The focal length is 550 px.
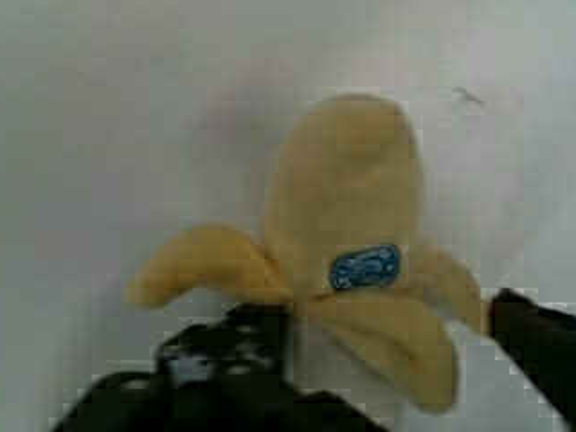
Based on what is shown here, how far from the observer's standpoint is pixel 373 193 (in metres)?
0.159

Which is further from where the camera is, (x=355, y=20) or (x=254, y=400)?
(x=355, y=20)

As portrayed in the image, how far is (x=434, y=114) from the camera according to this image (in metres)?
0.168

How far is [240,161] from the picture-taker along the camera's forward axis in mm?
167

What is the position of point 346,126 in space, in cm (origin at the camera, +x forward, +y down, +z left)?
(15.7, -2.5, -1.7)

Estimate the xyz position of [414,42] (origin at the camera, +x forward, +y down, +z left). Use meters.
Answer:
(0.168, -0.053, -0.038)

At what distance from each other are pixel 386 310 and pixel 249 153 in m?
0.061

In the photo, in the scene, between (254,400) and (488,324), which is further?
(488,324)

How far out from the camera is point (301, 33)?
0.166m

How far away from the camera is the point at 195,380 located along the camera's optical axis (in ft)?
0.359

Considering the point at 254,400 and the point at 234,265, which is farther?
the point at 234,265

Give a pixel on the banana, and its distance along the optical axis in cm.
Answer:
(341, 207), 15.9 cm

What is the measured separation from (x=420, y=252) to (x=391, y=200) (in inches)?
0.78

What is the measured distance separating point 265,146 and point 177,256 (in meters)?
0.042

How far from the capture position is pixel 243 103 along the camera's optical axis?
0.544ft

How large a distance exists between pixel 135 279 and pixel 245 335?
50 millimetres

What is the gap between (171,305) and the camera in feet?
0.548

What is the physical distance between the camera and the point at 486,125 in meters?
0.168
